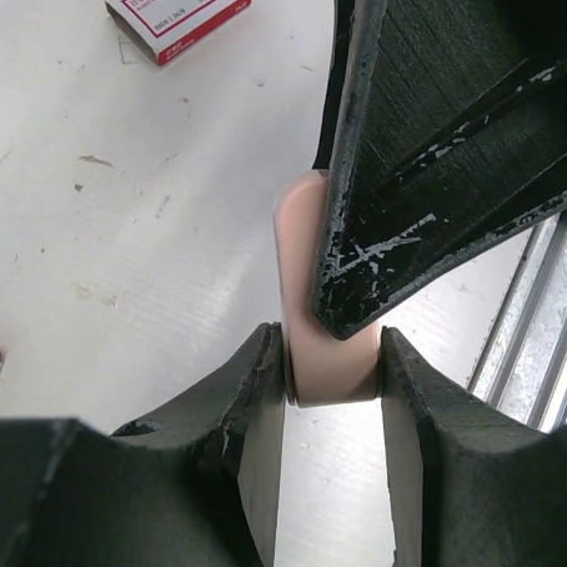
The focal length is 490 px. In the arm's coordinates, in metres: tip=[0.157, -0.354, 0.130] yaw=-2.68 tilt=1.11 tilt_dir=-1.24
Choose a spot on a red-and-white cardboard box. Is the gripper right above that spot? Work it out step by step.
Red-and-white cardboard box: at (166, 14)
Spot straight below the gripper: (335, 337)
Gap right in the image ~ -0.070 m
Gap up in the image ~ 0.176 m
Image right, in the arm's axes = (cos(yaw), sin(yaw)) = (cos(-2.68), sin(-2.68)) = (-0.895, -0.445)
Image up, in the arm's axes = (-sin(yaw), cos(yaw)) = (0.445, -0.895)
Move = gap right * image right + gap up * image up = -0.070 * (-0.895, -0.445) + 0.176 * (0.445, -0.895) = (0.141, -0.126) m
Target = tip + move = (0.157, -0.354) + (0.141, -0.126) = (0.298, -0.480) m
Distance to move = sqrt(0.141**2 + (-0.126)**2) = 0.189 m
Lined up (within 0.02 m)? 0.189 >= 0.02, so no
